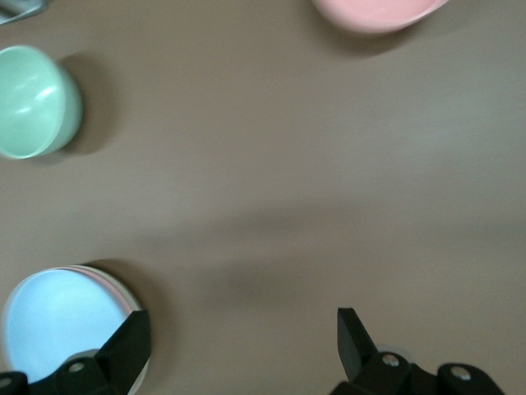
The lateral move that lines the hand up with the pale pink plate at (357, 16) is 103 millimeters right.
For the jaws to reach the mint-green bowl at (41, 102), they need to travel 276 millimeters left, 155 millimeters up and 266 millimeters forward.
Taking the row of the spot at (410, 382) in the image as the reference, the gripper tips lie above it.
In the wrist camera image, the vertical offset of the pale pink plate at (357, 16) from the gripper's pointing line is 221 millimeters up.
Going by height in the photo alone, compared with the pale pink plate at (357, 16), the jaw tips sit lower.
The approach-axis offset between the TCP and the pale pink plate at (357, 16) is 172 millimeters.
